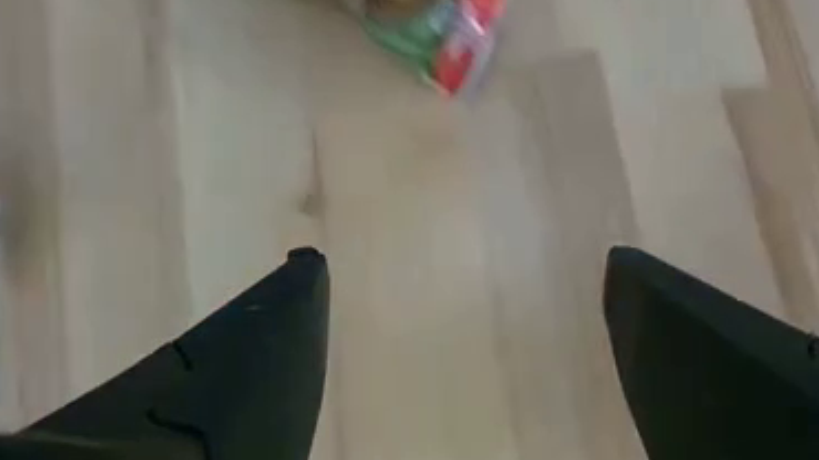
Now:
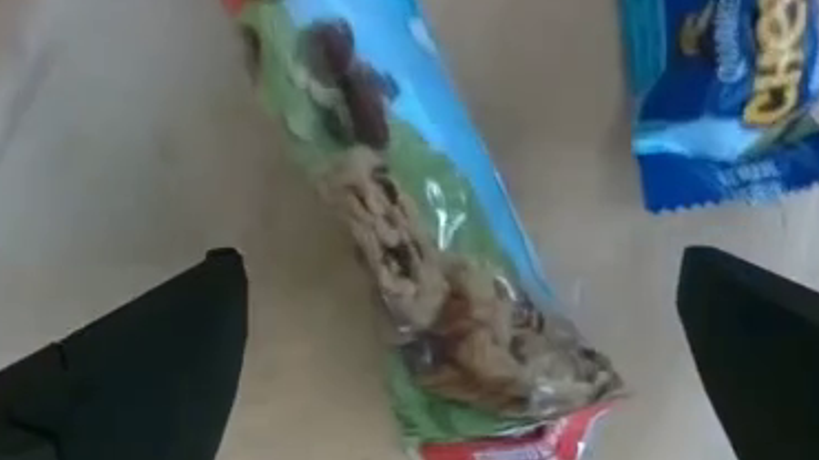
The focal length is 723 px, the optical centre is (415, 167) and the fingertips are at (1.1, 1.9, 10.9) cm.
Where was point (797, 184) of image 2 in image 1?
out of view
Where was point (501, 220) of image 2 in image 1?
out of view
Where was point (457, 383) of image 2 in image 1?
[397, 10]
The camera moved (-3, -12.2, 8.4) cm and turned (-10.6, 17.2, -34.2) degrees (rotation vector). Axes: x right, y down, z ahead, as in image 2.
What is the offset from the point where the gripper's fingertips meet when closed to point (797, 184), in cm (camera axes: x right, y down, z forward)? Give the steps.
In image 1: out of view, so can't triangulate
Estimated depth ≈ 11.8 cm
Right of the camera = (x − centre x) × depth ÷ focal length = (797 − 415) × 11.8 ÷ 723 = 6.2 cm
Down from the camera = (y − centre y) × depth ÷ focal length = (184 − 167) × 11.8 ÷ 723 = 0.3 cm
Offset = (right, down, depth) − fingertips = (6.2, 0.3, 11.8) − (1.1, 1.9, 10.9) = (5.1, -1.6, 0.9) cm
Between the fingers? no
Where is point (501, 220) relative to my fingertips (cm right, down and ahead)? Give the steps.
In image 1: out of view, so can't triangulate
Estimated depth ≈ 10.3 cm
Right of the camera = (x − centre x) × depth ÷ focal length = (501 − 415) × 10.3 ÷ 723 = 1.2 cm
Down from the camera = (y − centre y) × depth ÷ focal length = (220 − 167) × 10.3 ÷ 723 = 0.8 cm
Offset = (right, down, depth) − fingertips = (1.2, 0.8, 10.3) − (1.1, 1.9, 10.9) = (0.1, -1.1, -0.6) cm
Between the fingers? maybe
